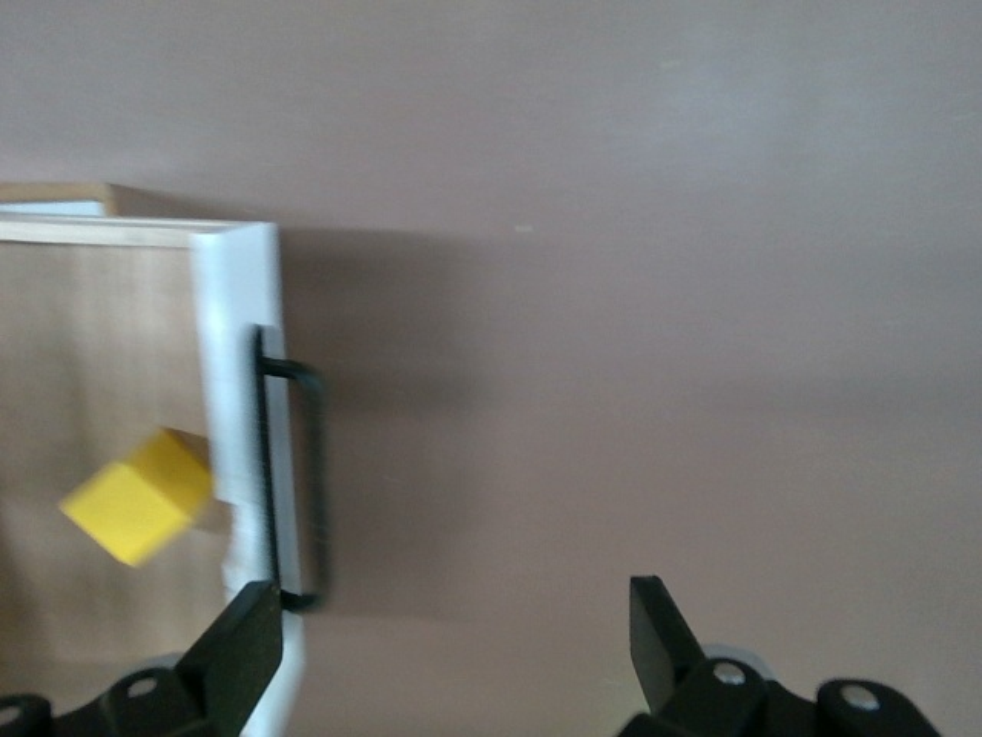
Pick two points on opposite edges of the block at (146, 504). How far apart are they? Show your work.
Physical size: about 5.4 cm
Opposite edges: (113, 463), (172, 536)
Size in pixels = sqrt((172 - 113)^2 + (536 - 463)^2) = 94 px
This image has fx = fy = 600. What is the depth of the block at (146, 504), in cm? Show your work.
Depth = focal length * physical size / size in pixels = 600 * 5.4 / 94 = 34.5 cm
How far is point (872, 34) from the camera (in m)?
0.409
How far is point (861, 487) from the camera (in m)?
0.512
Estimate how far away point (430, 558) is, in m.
0.540
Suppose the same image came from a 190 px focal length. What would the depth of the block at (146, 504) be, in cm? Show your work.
Depth = focal length * physical size / size in pixels = 190 * 5.4 / 94 = 10.9 cm
